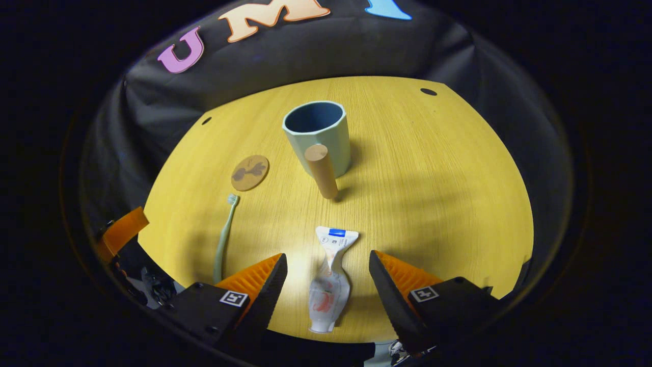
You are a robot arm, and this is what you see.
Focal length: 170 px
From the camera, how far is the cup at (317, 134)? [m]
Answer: about 0.156 m
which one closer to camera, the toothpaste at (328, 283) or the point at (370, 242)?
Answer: the toothpaste at (328, 283)
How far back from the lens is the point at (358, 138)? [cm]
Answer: about 26.5 cm
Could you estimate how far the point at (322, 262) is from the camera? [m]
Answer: about 0.174 m
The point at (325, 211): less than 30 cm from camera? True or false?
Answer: true
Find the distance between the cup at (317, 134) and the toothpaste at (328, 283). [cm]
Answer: about 17.7 cm
